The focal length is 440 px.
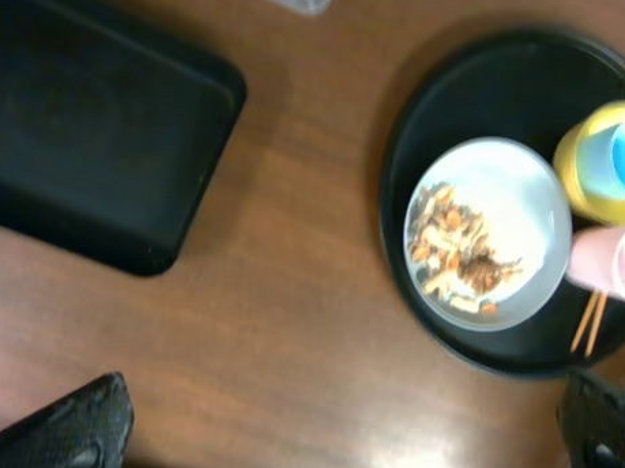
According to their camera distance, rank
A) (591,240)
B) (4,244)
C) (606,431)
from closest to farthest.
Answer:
(606,431) → (4,244) → (591,240)

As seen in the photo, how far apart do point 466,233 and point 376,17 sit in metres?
0.224

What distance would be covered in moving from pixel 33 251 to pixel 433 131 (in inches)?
14.47

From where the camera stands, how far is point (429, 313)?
1.383 ft

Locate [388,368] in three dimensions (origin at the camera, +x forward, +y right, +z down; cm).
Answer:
(42.9, 7.6, 13.2)

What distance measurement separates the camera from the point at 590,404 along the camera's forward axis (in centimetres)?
7.9

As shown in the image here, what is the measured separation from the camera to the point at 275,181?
1.333ft

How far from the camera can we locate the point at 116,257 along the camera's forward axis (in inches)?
15.07

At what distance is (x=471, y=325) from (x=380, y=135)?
0.673ft

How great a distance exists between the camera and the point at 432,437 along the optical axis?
1.442ft

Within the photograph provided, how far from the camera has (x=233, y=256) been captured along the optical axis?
0.401 meters

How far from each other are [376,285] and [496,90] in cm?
23.4

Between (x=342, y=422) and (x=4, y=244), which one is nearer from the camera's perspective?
(x=4, y=244)

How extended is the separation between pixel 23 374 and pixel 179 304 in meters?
0.132

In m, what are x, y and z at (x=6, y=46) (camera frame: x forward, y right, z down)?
(0.367, -0.240, -0.147)

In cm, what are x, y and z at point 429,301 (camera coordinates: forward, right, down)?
(41.0, 11.1, 6.4)

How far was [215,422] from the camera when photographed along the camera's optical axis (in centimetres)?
40.2

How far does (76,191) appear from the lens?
0.378m

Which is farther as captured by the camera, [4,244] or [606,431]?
[4,244]

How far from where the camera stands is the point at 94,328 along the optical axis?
383mm

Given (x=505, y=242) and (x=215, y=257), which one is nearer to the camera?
(x=215, y=257)

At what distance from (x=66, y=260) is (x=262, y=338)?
0.175m

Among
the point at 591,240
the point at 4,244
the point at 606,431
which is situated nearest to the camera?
the point at 606,431
